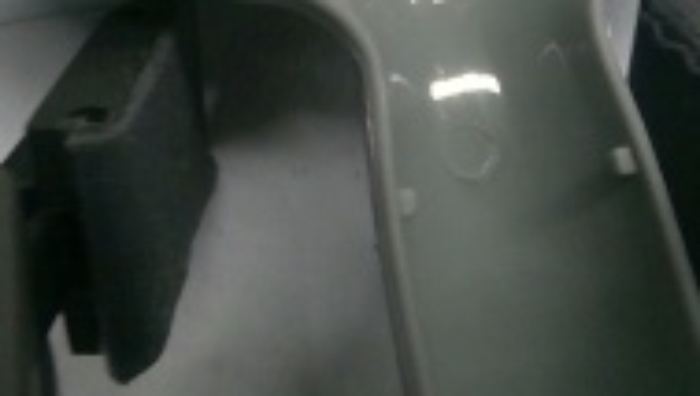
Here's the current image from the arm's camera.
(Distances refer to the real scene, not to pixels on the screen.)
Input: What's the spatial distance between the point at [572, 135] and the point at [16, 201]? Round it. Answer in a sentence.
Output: Going straight from the point at [572, 135] to the point at [16, 201] covers 6 centimeters.
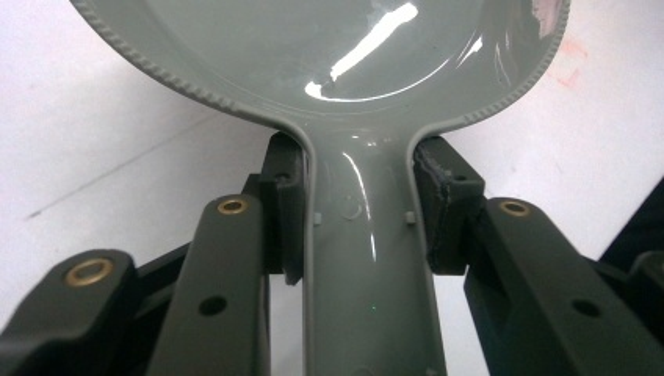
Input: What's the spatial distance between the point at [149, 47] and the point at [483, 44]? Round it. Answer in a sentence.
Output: Going straight from the point at [149, 47] to the point at [483, 44] covers 11 centimeters.
